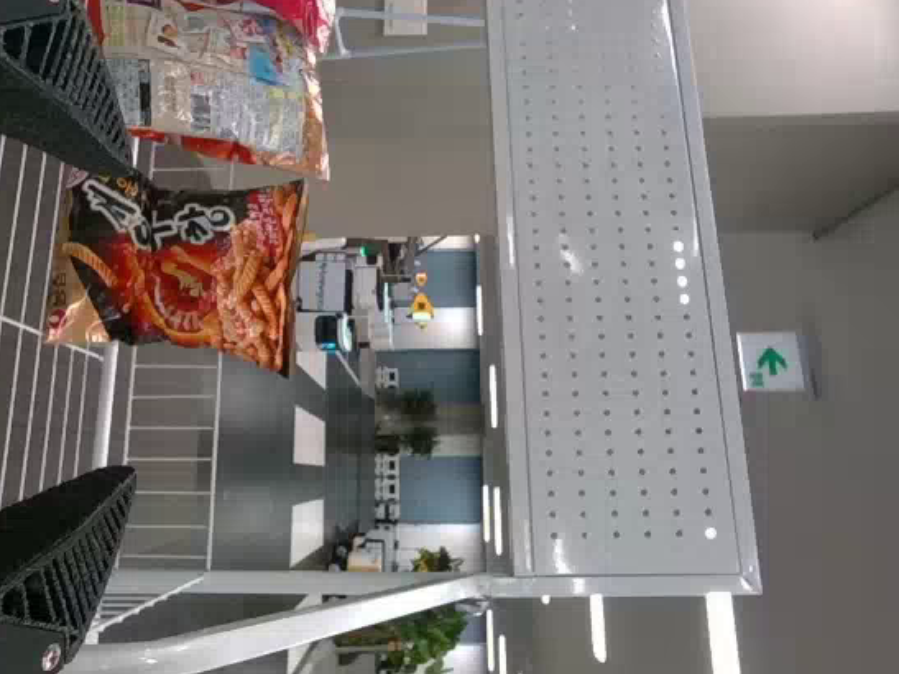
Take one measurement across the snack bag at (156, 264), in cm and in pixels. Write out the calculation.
True size ≈ 18.0 cm
Edges: (53, 255), (292, 278)
Size in the image = sqrt((292 - 53)^2 + (278 - 255)^2) = 240 px
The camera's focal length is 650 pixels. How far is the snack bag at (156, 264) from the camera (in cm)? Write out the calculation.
Depth = focal length * true size / size in the image = 650 * 18.0 / 240 = 48.8 cm
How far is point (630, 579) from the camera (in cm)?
49.9
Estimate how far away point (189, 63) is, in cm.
54.6
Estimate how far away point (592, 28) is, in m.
0.63
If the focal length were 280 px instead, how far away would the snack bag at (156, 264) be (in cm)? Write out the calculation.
Depth = focal length * true size / size in the image = 280 * 18.0 / 240 = 21.0 cm
